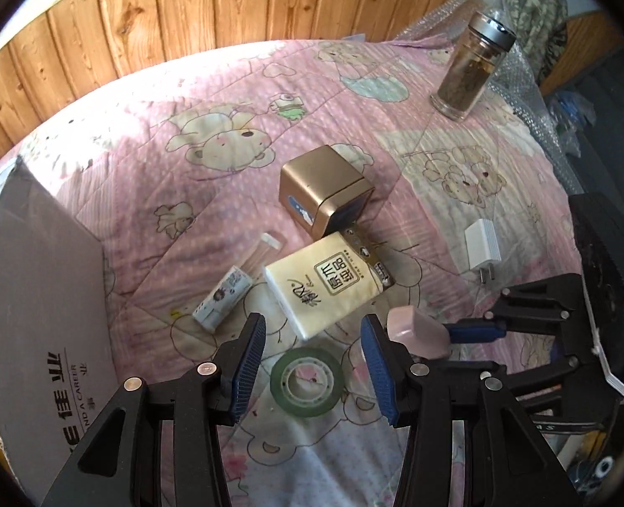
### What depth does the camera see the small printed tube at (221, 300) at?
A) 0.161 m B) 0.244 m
A

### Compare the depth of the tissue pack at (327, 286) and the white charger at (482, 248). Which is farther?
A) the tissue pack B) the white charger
B

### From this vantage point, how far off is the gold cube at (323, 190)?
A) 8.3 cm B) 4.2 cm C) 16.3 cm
C

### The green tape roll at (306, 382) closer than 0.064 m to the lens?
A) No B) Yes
A

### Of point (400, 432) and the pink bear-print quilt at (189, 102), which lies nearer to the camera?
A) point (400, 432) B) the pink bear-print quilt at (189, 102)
A

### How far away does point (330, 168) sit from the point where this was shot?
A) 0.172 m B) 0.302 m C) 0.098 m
A

